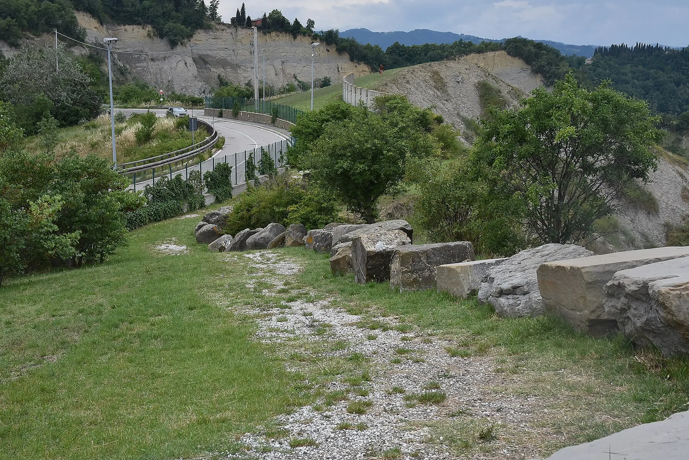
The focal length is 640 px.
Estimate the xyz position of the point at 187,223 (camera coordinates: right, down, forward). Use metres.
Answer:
(-8.36, -0.34, 34.13)

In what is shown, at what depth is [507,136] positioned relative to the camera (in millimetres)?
16089

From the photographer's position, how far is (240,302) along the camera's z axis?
47.1ft

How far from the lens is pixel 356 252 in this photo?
49.8ft

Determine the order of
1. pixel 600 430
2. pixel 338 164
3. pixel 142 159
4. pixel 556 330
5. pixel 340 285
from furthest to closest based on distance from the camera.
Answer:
pixel 142 159, pixel 338 164, pixel 340 285, pixel 556 330, pixel 600 430

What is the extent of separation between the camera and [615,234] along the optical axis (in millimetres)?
33758

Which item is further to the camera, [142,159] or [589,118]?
[142,159]

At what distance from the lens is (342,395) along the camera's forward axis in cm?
799

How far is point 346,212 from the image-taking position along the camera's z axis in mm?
28068

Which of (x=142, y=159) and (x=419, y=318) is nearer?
(x=419, y=318)

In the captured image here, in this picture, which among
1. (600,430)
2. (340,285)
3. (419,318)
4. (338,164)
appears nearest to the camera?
(600,430)

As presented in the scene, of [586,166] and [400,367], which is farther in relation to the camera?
[586,166]

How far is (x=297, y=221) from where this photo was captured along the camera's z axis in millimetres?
26786

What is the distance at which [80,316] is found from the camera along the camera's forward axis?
1365 centimetres

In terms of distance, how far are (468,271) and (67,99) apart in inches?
2748

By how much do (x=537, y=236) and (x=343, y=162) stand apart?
24.8ft

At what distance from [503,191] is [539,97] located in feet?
8.29

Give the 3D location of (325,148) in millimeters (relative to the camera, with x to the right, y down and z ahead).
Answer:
(-681, -2948, 23073)

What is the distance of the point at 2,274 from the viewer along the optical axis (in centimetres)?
1926

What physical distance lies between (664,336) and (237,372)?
5621mm

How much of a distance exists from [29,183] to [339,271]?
39.5 ft

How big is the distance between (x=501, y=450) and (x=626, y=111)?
465 inches

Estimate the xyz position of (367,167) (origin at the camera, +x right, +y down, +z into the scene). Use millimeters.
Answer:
(802, -2193, 22658)
